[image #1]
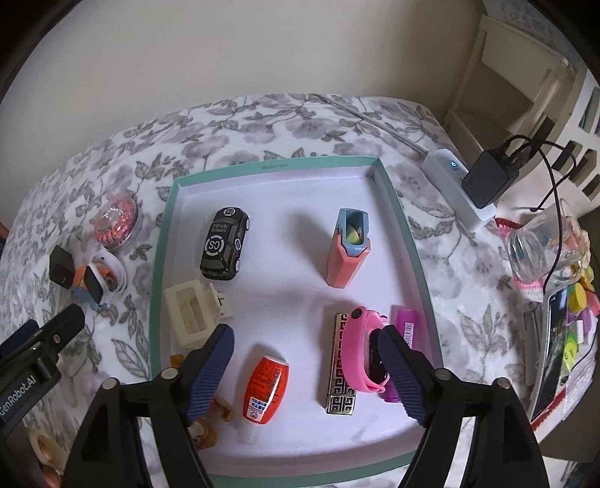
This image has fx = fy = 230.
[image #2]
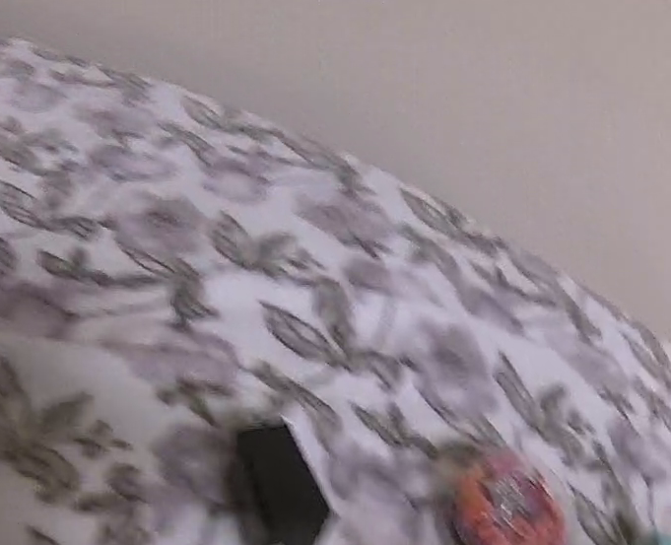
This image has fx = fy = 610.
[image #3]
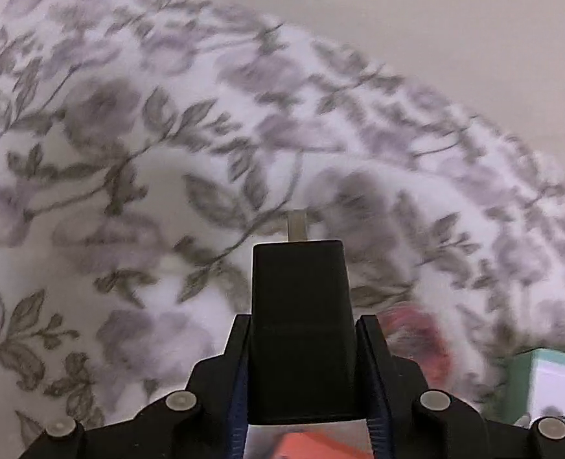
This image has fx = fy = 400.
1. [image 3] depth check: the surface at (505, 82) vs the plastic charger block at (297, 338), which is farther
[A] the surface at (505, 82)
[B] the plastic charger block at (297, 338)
A
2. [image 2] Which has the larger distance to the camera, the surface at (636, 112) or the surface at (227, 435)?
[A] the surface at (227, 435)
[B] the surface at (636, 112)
B
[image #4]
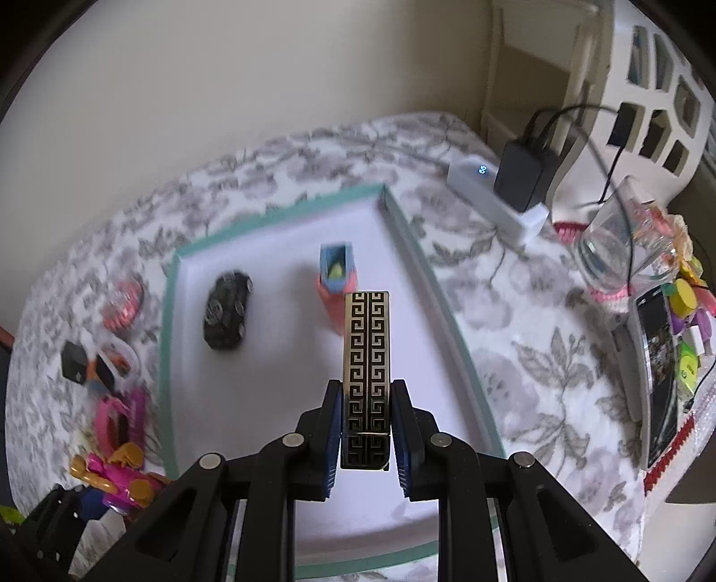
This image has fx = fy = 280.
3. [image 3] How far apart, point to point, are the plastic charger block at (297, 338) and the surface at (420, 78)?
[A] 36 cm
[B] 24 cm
A
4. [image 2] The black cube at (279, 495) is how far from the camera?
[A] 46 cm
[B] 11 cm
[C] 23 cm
C
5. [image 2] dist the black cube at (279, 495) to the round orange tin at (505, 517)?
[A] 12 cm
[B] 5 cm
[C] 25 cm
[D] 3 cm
A
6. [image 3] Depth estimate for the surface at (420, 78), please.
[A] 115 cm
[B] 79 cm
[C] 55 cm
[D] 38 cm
D
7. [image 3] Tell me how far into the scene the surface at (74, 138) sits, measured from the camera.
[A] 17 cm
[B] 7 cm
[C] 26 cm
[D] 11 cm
C
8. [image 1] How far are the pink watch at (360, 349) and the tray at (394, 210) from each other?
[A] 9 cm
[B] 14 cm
B
